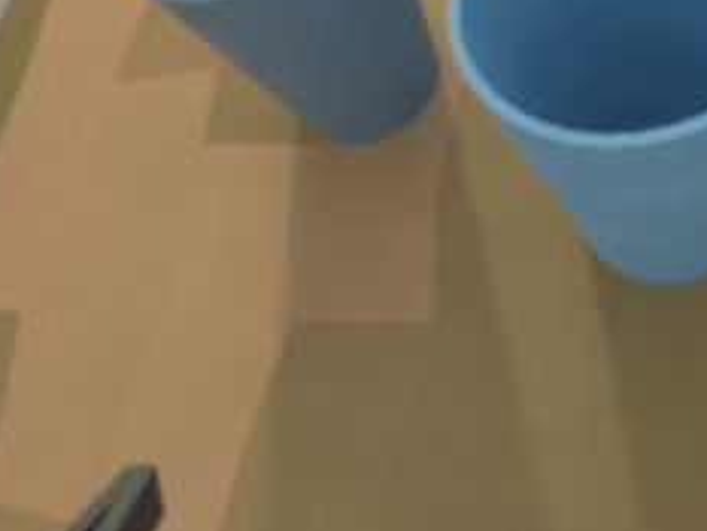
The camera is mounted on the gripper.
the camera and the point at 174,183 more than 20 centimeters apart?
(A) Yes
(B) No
A
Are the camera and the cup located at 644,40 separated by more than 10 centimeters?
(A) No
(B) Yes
B
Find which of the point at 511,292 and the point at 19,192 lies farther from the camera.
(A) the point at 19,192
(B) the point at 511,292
A
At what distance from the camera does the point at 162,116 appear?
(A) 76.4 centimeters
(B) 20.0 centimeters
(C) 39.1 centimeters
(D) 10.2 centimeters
C
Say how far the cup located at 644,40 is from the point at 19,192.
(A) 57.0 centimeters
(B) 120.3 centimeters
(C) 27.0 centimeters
C
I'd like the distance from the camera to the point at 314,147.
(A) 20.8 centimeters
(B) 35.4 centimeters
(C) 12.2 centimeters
B
